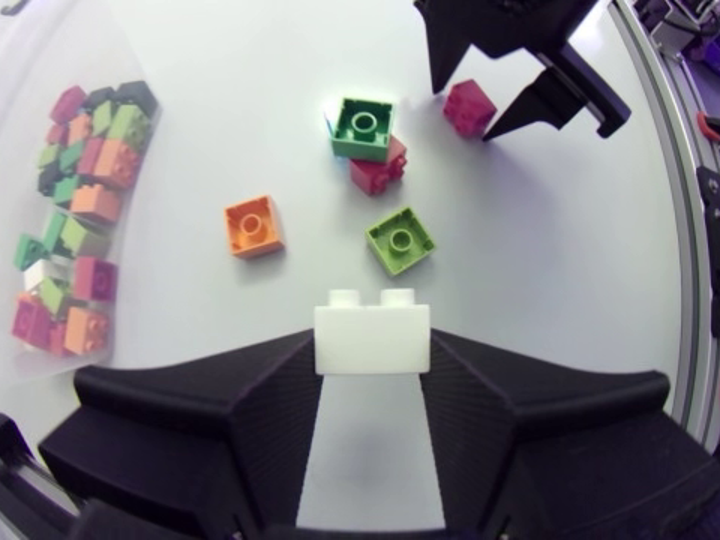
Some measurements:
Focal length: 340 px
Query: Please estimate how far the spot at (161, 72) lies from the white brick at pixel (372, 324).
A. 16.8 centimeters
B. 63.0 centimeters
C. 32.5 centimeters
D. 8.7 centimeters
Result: C.
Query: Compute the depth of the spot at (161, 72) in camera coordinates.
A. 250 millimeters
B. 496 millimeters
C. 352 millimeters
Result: A.
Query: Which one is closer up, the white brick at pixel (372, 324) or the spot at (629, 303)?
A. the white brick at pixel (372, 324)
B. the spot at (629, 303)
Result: A.
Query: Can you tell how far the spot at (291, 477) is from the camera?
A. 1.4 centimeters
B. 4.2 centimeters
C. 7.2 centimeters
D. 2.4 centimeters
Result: C.
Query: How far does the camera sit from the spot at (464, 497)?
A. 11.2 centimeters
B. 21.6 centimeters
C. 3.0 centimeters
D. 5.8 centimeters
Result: D.
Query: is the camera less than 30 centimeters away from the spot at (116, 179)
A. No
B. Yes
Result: B.
